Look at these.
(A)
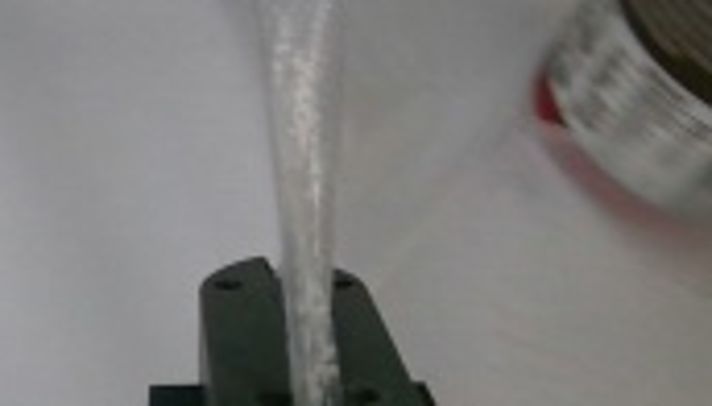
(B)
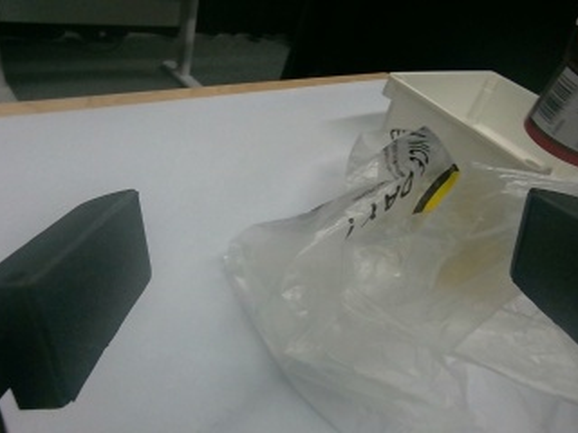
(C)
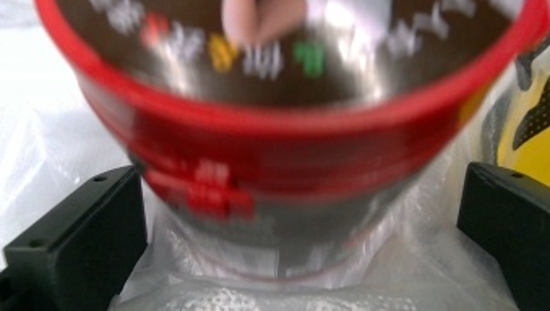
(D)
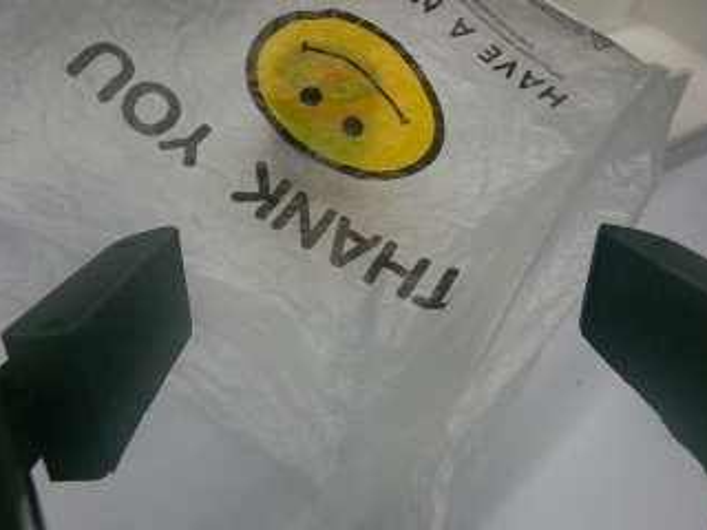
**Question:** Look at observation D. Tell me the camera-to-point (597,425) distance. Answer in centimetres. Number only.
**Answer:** 24.8

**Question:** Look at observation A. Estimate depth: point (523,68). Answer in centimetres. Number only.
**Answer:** 22.3

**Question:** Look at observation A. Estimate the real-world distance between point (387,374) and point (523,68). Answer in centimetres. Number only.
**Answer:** 15.0

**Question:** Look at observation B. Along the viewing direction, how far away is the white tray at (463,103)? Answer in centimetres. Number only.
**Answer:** 61.2

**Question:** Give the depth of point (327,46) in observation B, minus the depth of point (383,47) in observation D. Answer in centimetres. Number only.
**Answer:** 107.7

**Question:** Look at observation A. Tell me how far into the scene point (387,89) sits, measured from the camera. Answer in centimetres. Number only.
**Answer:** 20.8

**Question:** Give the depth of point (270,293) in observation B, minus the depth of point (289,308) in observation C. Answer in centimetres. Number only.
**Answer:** 11.4

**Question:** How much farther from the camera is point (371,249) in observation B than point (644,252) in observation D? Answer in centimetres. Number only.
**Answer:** 11.3

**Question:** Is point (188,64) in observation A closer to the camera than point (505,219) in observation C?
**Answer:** nope

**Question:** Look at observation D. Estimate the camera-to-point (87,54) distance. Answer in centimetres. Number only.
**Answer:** 25.2

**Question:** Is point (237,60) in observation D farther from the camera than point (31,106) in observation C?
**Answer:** yep

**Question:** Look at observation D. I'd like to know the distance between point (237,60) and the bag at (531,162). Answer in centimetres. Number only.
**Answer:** 17.3

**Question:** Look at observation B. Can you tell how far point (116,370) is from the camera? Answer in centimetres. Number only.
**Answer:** 19.7

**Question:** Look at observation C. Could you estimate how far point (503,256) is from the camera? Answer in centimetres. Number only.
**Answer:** 7.6

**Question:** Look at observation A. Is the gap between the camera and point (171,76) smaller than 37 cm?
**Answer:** yep

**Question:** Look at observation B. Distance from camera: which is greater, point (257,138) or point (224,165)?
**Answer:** point (257,138)

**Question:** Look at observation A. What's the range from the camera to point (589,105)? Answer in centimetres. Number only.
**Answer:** 19.5

